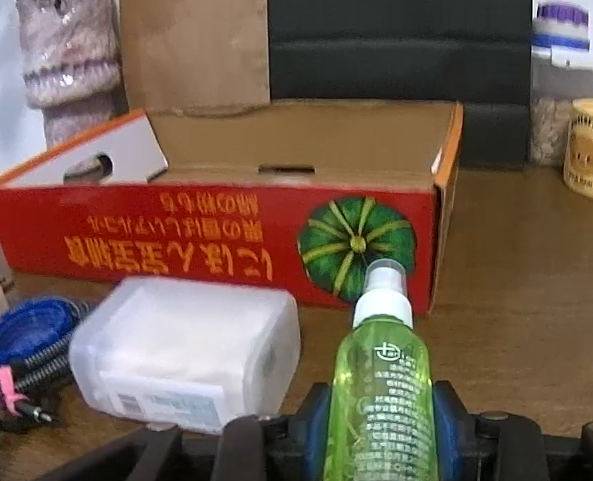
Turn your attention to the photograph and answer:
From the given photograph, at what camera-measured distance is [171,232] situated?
0.900ft

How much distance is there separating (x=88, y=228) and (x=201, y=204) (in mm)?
93

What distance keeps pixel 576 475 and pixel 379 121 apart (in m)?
0.39

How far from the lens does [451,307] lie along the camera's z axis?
25.3 cm

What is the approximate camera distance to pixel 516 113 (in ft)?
1.42

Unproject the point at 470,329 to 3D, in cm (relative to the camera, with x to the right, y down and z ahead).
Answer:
(8.7, 4.5, 23.5)

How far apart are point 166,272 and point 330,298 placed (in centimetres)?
10.2

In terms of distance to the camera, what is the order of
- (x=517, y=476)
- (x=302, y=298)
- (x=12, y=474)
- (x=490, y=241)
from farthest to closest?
(x=490, y=241) > (x=302, y=298) > (x=12, y=474) > (x=517, y=476)

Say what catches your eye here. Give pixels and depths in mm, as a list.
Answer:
- green spray bottle [381,396]: 121 mm

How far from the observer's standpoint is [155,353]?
18.0 centimetres

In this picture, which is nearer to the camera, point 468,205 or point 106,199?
point 106,199

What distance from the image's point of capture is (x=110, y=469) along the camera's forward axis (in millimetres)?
77

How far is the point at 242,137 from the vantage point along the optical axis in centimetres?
49.0

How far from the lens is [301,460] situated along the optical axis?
9.0 cm

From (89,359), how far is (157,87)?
17.93 inches

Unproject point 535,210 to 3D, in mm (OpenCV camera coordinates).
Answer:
(189, -26, 362)

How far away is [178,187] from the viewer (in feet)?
0.84

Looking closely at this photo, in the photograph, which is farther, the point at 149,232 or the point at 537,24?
the point at 537,24
